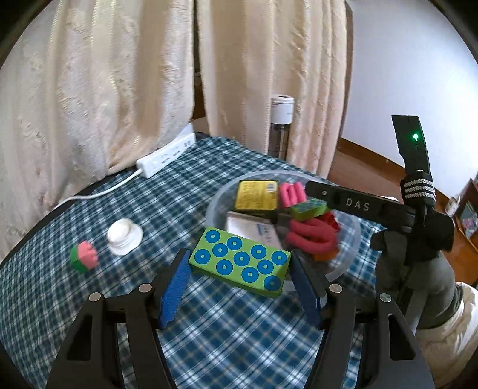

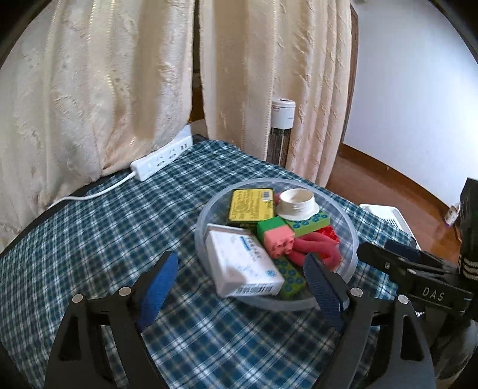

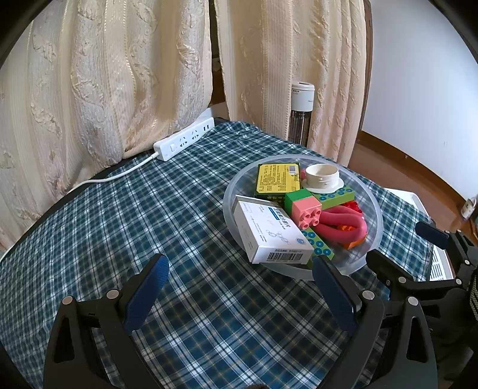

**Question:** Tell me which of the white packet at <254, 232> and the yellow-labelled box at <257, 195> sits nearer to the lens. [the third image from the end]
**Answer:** white packet

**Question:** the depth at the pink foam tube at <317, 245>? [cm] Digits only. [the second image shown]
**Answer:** 20.3

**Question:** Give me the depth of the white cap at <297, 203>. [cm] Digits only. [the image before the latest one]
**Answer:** 23.5

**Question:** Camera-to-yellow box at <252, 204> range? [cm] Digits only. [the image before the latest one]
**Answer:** 25.7

